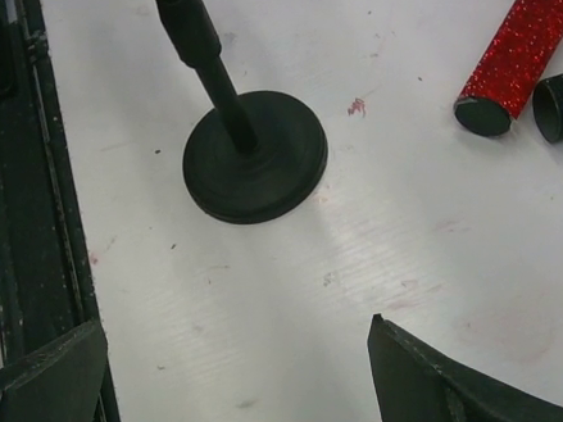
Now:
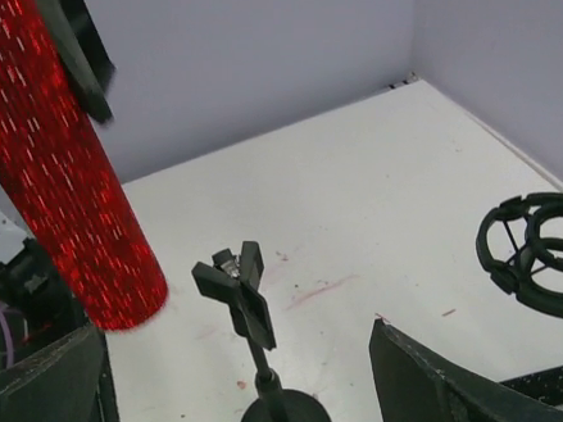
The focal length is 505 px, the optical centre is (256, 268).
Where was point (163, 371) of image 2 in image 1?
[130, 97]
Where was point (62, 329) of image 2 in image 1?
out of view
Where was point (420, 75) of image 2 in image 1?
out of view
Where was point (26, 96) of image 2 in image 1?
moved
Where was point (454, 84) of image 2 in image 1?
out of view
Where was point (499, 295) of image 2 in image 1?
out of view
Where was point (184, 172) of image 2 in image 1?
out of view
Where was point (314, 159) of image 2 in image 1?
out of view
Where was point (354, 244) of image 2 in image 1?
out of view
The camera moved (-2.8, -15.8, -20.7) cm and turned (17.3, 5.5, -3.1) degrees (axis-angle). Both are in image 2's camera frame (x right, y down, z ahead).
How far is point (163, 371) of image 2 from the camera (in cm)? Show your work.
Match in image 1: (130, 97)
Lens distortion: small
Corrected for the turn = (130, 97) rotated by (-17.3, -5.5, 3.1) degrees = (91, 246)
Shift in y = 246 - 371 = -125 px
Pixels from centre = 246 - 268 = -22 px
Depth = (focal length · move down - pixels from centre · move ahead) / shift = (505 · (-15.8) - (-22) · (-20.7)) / (-125) = (-7979 - 455.4) / (-125) = -8434.4 / (-125) = 67.5 cm
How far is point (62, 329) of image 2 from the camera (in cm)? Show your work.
Match in image 1: out of view, so can't triangulate
Depth by eye ≈ 73.3 cm
